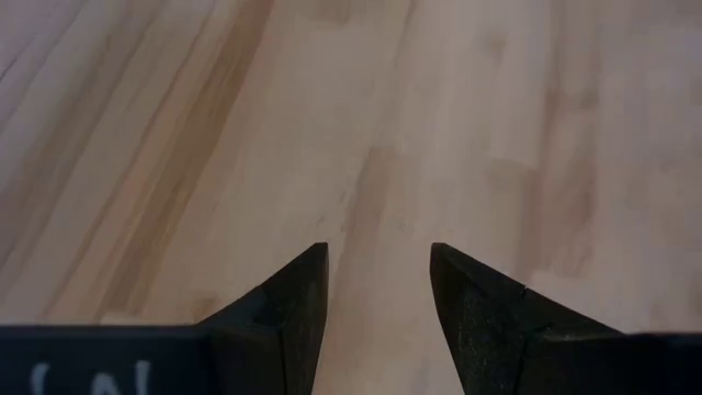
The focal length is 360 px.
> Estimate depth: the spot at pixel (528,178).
approximately 285 mm
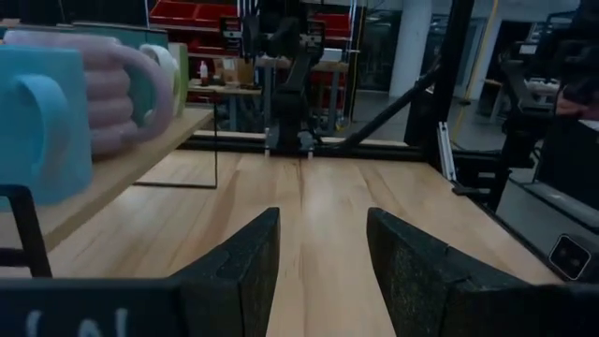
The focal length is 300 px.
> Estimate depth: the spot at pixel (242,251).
approximately 71 mm
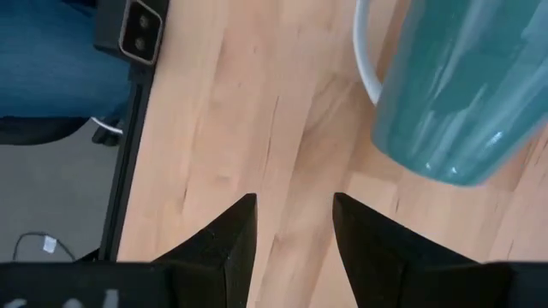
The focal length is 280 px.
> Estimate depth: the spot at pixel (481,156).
approximately 139 mm
